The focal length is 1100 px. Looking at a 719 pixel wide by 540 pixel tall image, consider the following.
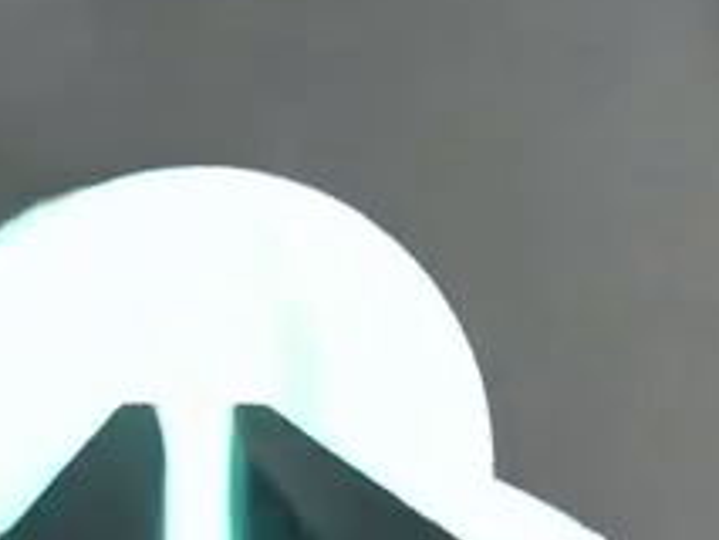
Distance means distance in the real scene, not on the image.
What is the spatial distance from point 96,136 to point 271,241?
91 millimetres

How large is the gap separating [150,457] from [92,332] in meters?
0.055

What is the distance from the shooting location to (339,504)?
82mm

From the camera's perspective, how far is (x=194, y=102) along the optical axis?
0.239 meters

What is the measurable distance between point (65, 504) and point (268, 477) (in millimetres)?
17

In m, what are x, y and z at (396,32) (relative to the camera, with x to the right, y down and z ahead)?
(0.007, -0.053, 0.254)

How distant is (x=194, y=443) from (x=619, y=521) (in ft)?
0.547

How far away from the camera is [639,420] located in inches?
11.11

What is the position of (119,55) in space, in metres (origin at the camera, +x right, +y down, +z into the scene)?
(-0.052, -0.047, 0.232)

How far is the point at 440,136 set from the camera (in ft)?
0.852

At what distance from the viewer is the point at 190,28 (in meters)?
0.237

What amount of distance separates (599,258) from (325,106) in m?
0.075

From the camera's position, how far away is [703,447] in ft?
0.947

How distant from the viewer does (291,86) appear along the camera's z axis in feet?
0.808

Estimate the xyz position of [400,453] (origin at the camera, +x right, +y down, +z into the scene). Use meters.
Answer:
(0.005, 0.026, 0.160)

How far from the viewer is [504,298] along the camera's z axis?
268mm

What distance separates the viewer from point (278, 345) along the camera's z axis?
0.151 m
